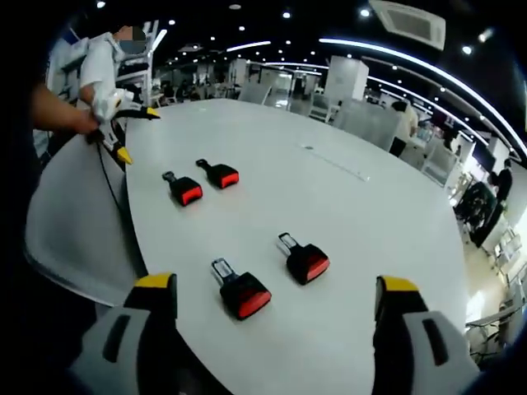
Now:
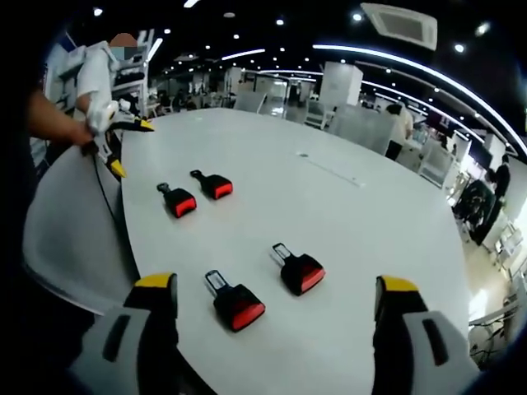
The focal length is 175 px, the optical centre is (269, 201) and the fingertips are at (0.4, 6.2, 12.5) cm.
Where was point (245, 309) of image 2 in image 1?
[252, 297]
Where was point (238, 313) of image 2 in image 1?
[244, 301]
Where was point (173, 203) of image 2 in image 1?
[179, 192]
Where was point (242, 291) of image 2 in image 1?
[249, 279]
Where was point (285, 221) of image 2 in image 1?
[290, 212]
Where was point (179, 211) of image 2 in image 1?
[185, 200]
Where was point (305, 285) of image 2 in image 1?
[310, 275]
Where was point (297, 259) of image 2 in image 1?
[303, 249]
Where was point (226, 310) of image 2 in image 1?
[233, 299]
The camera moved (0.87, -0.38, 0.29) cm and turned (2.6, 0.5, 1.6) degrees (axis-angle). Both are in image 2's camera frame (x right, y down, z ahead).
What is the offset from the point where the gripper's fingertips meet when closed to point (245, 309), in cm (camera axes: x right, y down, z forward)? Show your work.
Same point in image 1: (252, 297)
Lens distortion: too large to triangulate
Estimated depth ≈ 17.0 cm
Right of the camera ≈ -2.7 cm
Down from the camera ≈ 12.2 cm
From the fingertips = (right, down, depth) - fingertips = (-2.7, 12.2, 17.0) - (0.4, 6.2, 12.5) = (-3.1, 6.0, 4.5) cm
If I closed now, would that point be between the fingertips? no
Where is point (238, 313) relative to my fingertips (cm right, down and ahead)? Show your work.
Same point in image 1: (244, 301)
Lens distortion: too large to triangulate
Estimated depth ≈ 16.4 cm
Right of the camera ≈ -3.5 cm
Down from the camera ≈ 12.5 cm
From the fingertips = (right, down, depth) - fingertips = (-3.5, 12.5, 16.4) - (0.4, 6.2, 12.5) = (-3.9, 6.3, 3.9) cm
If I closed now, would that point be between the fingertips? no
